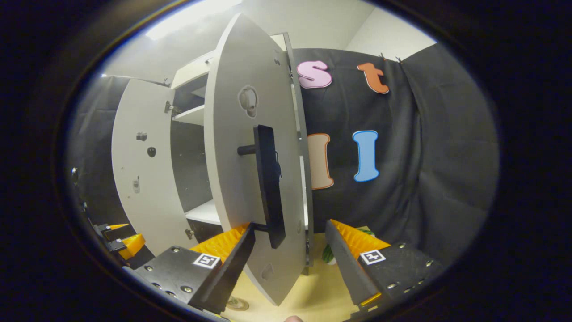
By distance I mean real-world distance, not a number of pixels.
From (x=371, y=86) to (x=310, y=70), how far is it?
0.342 metres

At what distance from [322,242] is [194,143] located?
86.3 cm

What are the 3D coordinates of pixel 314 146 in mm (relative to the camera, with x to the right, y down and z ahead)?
(133, -94, 648)

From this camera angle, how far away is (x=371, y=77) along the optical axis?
1.777 ft

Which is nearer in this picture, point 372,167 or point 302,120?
point 302,120

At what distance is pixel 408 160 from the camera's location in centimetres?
56.1

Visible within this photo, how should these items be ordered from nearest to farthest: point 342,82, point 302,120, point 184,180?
1. point 302,120
2. point 184,180
3. point 342,82

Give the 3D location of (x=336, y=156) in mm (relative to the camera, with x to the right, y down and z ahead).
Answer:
(236, -40, 641)

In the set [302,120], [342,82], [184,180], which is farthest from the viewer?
[342,82]

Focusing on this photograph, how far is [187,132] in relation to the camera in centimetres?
51.4

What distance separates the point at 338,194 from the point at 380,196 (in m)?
0.251

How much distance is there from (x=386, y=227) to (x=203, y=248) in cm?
95.2

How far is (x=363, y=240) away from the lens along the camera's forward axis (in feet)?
0.292

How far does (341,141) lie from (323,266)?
65.6cm

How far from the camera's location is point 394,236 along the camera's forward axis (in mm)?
625

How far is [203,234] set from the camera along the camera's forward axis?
1.674ft

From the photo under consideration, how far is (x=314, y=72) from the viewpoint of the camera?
59.6cm

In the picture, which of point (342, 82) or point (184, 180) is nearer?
point (184, 180)

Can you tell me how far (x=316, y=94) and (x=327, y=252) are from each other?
84.6 centimetres

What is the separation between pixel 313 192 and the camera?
67.5 cm

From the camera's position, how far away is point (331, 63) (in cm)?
56.9

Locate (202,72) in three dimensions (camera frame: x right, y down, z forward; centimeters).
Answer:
(-31.8, -39.7, 35.6)
